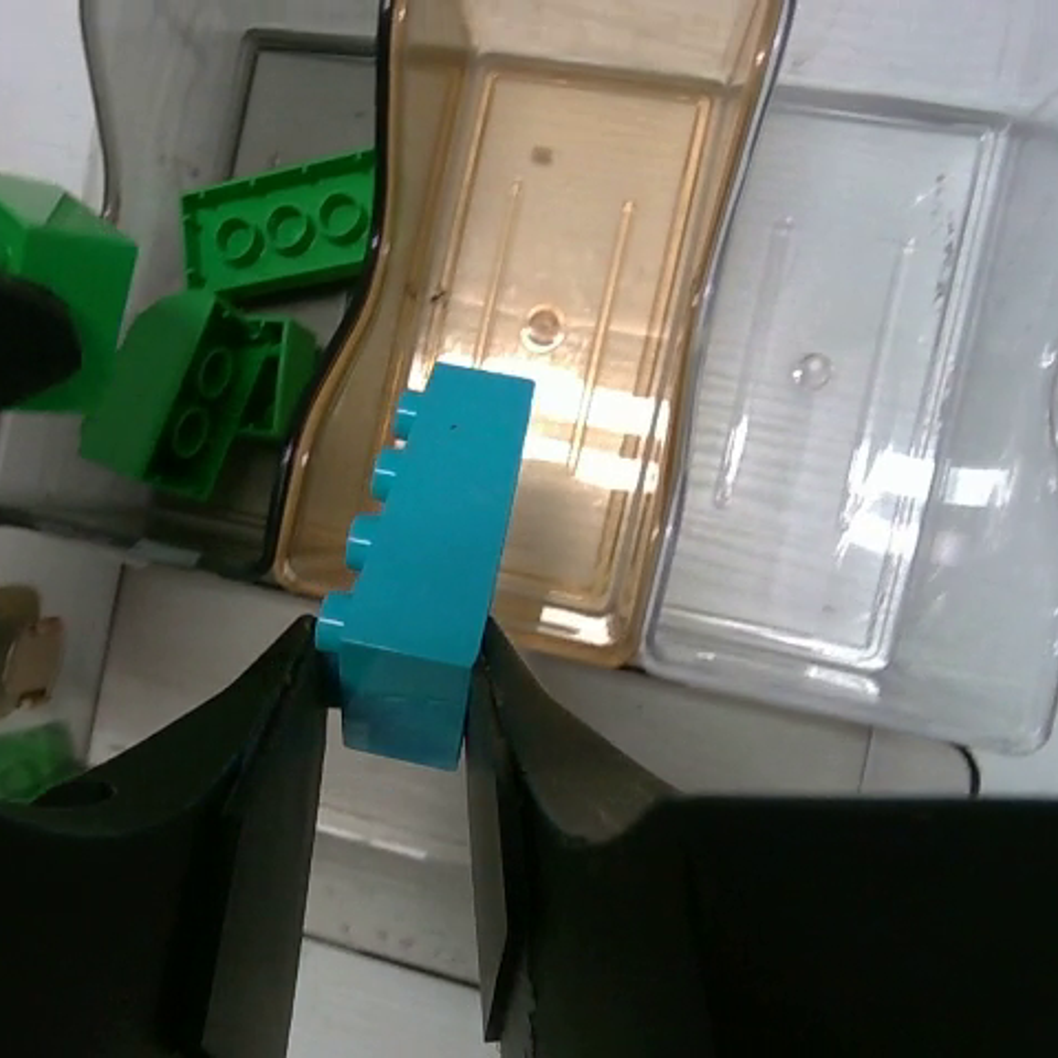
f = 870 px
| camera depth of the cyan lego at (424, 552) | 0.13 m. |
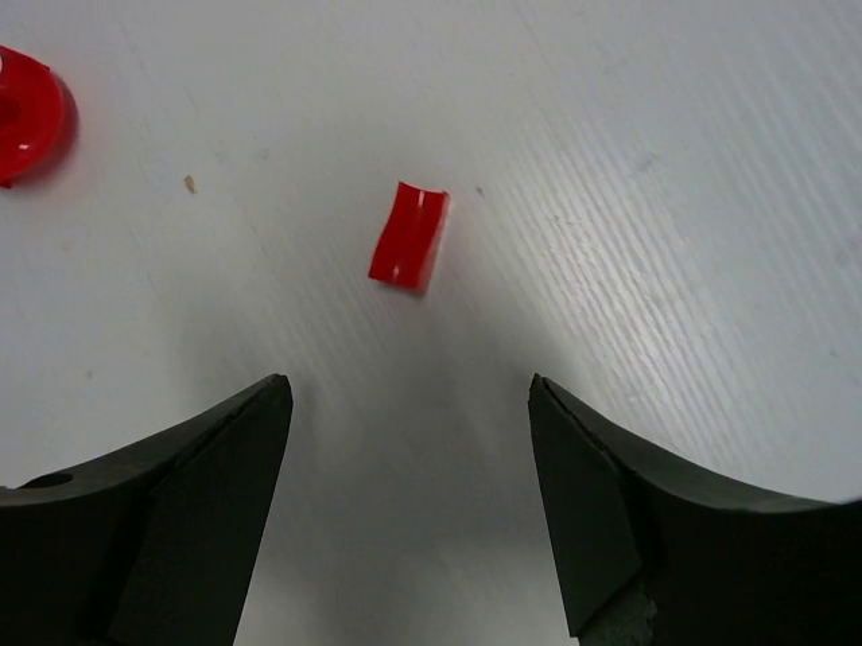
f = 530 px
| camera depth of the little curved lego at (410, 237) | 0.16 m. |
